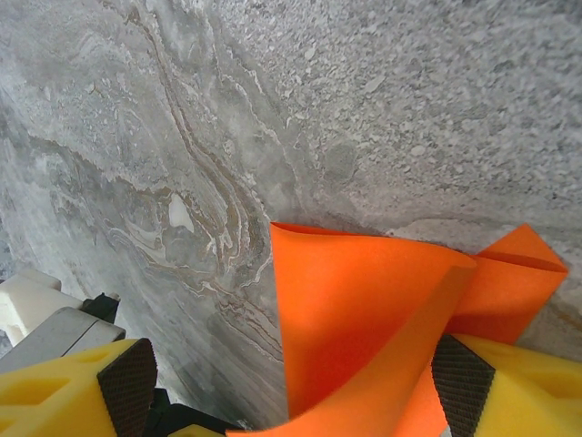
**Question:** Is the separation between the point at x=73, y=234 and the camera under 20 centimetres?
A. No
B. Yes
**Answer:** A

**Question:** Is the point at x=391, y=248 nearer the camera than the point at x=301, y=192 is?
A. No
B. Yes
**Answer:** B

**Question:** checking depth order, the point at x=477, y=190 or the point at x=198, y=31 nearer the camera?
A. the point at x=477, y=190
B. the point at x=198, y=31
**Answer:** A

